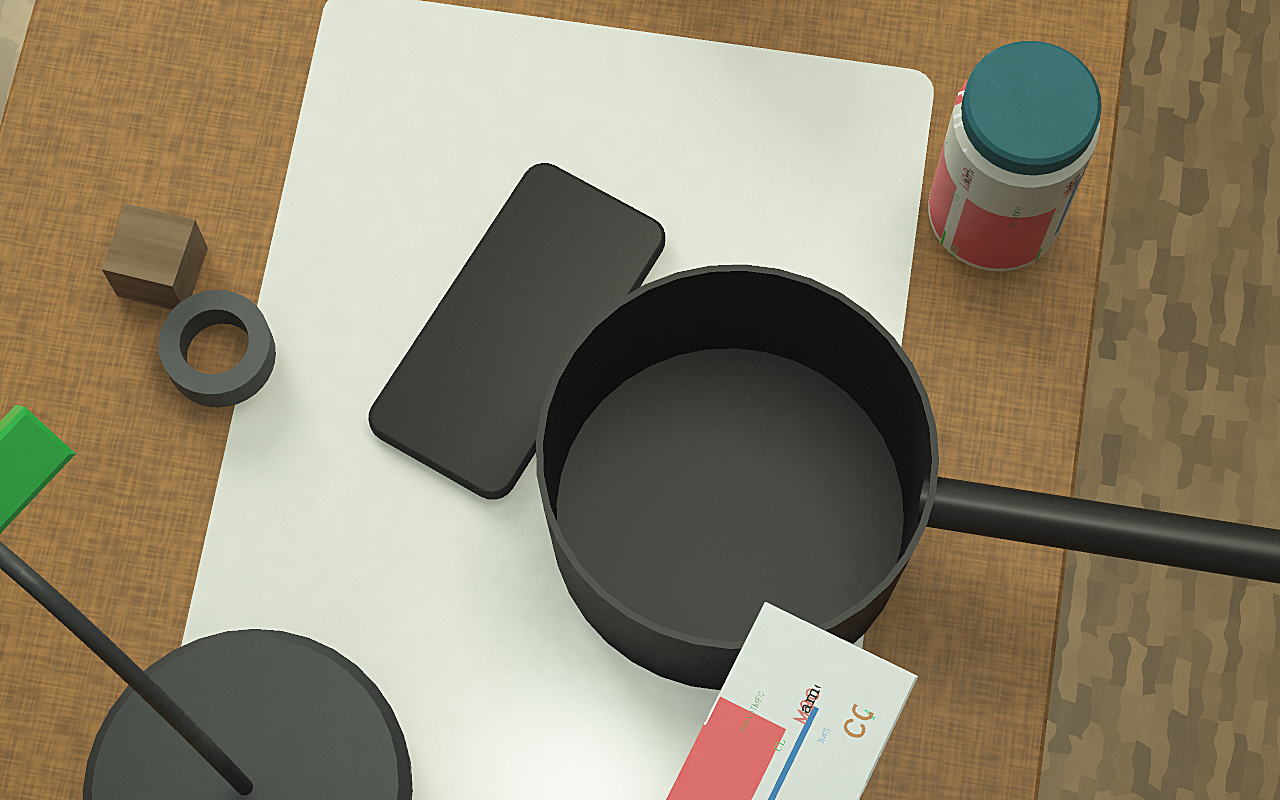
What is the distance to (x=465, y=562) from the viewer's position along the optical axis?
108.7 cm

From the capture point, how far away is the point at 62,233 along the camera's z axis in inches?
44.91

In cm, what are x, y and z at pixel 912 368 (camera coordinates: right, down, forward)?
(11.6, -1.3, 101.6)

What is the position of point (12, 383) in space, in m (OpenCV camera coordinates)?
(-0.294, -0.008, 1.116)

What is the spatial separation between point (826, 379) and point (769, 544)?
3.32 inches

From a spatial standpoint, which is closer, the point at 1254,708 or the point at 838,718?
the point at 838,718

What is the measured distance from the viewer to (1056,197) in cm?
105.4

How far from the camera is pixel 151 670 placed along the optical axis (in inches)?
41.51

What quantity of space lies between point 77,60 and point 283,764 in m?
0.37

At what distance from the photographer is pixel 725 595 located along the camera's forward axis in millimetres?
1077

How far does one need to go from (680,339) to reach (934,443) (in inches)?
5.80

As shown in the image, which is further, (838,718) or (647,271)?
(647,271)

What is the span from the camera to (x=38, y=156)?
3.785 feet

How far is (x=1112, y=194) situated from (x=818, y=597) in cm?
103.0

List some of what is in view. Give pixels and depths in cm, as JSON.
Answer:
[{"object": "cube", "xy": [154, 257], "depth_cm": 110.0}, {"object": "jar", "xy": [1014, 155], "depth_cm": 101.8}]

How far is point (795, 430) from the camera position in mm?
1102

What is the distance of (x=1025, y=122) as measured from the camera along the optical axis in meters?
1.02

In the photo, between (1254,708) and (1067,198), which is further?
(1254,708)
